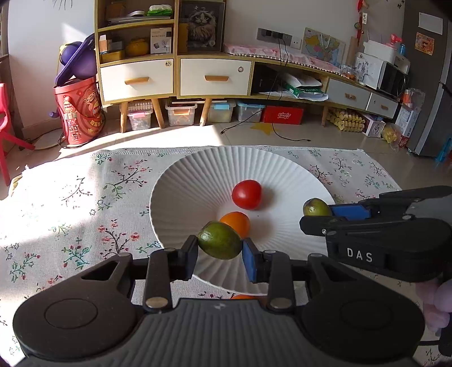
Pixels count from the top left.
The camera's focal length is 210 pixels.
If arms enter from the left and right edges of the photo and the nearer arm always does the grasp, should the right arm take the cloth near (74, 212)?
No
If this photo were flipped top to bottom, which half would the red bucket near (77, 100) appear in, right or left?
Left
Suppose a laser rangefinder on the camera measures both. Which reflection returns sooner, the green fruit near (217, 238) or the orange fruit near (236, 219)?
The green fruit
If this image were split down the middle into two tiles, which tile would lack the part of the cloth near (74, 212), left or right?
Right
